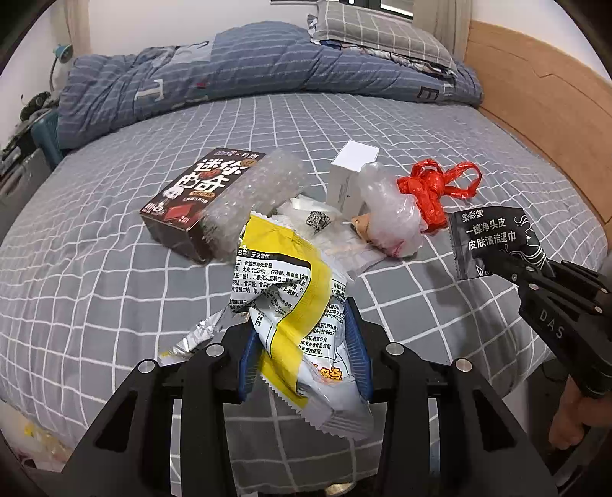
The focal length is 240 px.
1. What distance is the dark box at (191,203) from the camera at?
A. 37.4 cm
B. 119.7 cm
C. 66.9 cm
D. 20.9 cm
D
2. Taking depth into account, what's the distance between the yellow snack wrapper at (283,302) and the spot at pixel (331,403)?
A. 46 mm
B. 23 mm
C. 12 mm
A
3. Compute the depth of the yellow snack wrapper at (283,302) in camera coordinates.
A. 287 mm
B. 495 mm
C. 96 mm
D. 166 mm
C
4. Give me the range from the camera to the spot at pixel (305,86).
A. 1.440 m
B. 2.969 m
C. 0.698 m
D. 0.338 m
C
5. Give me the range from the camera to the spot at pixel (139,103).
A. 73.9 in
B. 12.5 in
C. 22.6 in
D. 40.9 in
C
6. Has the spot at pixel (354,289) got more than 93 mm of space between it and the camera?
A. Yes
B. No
A
